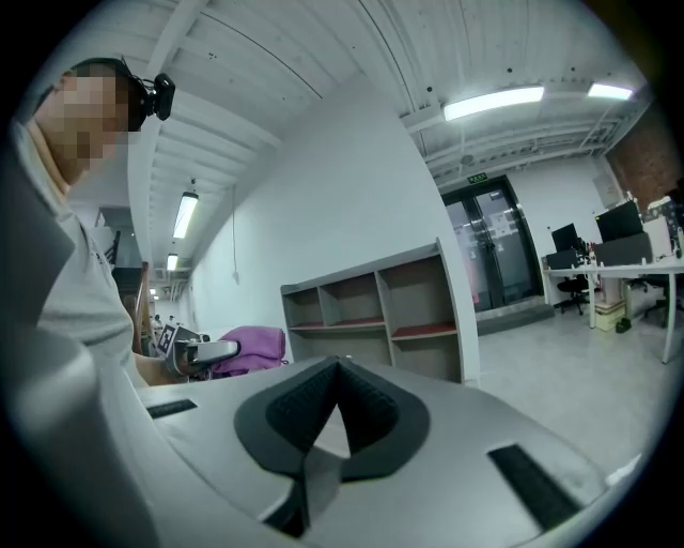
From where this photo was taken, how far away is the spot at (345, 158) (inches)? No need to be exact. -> The camera is 33 in from the spot at (345, 158).
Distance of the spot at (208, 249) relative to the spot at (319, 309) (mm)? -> Around 2537 mm, point to point.
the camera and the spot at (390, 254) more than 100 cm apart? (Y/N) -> N.
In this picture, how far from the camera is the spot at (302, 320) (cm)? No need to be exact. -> Its depth is about 95 cm.
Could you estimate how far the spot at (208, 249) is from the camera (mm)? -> I'd say 2211 mm.
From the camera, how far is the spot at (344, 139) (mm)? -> The camera is 853 mm from the spot at (344, 139).
